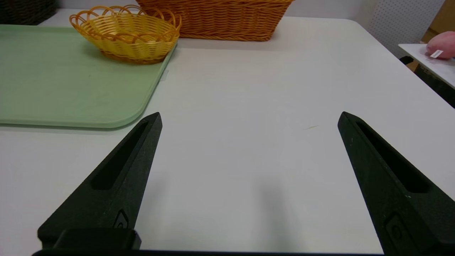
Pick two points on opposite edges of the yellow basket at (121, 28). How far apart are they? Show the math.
True span ≈ 15.3 cm
Edge pixels: (74, 27), (178, 39)
Apparent span = sqrt((178 - 74)^2 + (39 - 27)^2) = 105 px
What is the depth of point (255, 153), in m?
0.24
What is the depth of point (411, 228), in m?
0.07
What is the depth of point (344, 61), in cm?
39.3
